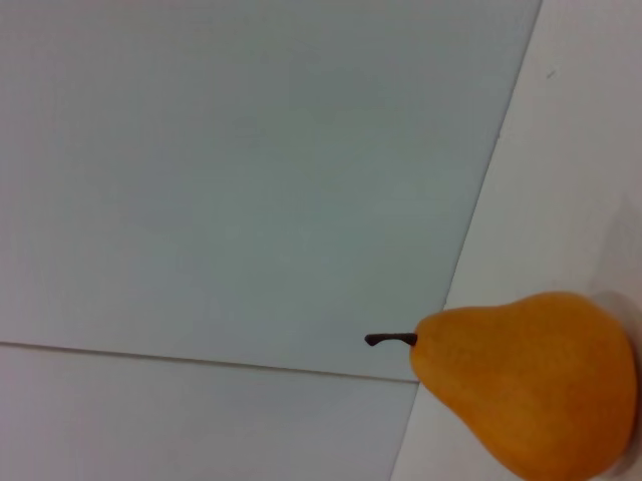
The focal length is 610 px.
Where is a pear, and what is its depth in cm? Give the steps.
Position in the image: (536, 371)
Edge pixels: (467, 424), (582, 297)
Apparent size = √((582 − 467)² + (424 − 297)²) = 171 px
Actual size ≈ 7.0 cm
Distance = focal length × actual size / apparent size = 610 × 7.0 / 171 = 25.0 cm
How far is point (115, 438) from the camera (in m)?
0.494
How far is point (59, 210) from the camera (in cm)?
40.2
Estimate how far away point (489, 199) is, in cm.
41.0
